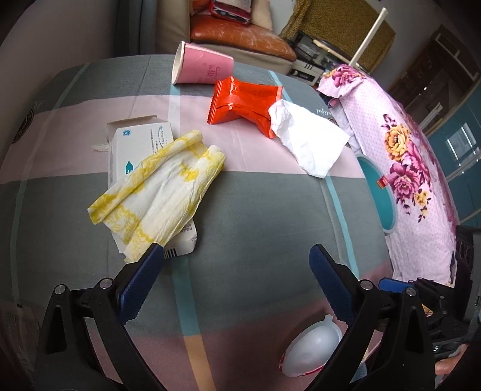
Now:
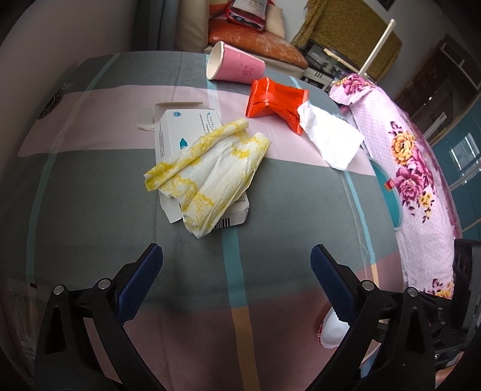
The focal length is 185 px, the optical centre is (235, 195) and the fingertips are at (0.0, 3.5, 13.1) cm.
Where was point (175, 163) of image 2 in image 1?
[117, 193]
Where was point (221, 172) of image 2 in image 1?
[164, 199]
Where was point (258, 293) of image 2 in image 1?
[213, 322]
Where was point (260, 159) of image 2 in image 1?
[210, 181]
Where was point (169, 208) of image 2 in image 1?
[116, 239]
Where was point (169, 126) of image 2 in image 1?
[117, 147]
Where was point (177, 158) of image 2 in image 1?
[120, 187]
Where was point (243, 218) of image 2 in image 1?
[191, 247]
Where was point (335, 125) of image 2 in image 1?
[316, 124]
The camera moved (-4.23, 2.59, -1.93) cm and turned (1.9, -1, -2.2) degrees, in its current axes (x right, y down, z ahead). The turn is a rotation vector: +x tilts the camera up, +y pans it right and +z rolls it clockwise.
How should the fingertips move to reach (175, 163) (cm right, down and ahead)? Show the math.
In image 1: (117, 193)
Lens distortion: too large to triangulate
Estimated depth ≈ 14.9 cm
Right of the camera ≈ -5.1 cm
Down from the camera ≈ -2.8 cm
From the fingertips = (right, down, depth) − fingertips = (-5.1, -2.8, 14.9) − (0.0, 3.5, 13.1) = (-5.1, -6.3, 1.8) cm
If I closed now, would that point be between the fingertips? no
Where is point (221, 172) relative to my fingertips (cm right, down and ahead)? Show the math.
In image 1: (164, 199)
Lens distortion: small
Corrected for the turn = (164, 199) rotated by (-1.9, 1, 2.2) degrees = (167, 202)
Disparity in x = 167 − 221 = -54 px
Pixels from centre = 167 − 235 = -68 px
Depth = (focal length × move right − pixels from centre × move ahead) ÷ disparity = (185 × (-4.23) − (-68) × (-1.93)) ÷ (-54) = (-782.55 − 131.24) ÷ (-54) = -913.79 ÷ (-54) = 16.9 cm
Right of the camera = (x − centre x) × depth ÷ focal length = (221 − 235) × 16.9 ÷ 185 = -1.3 cm
Down from the camera = (y − centre y) × depth ÷ focal length = (172 − 195) × 16.9 ÷ 185 = -2.1 cm
From the fingertips = (right, down, depth) − fingertips = (-1.3, -2.1, 16.9) − (0.0, 3.5, 13.1) = (-1.3, -5.6, 3.8) cm
If I closed now, would that point be between the fingertips? no
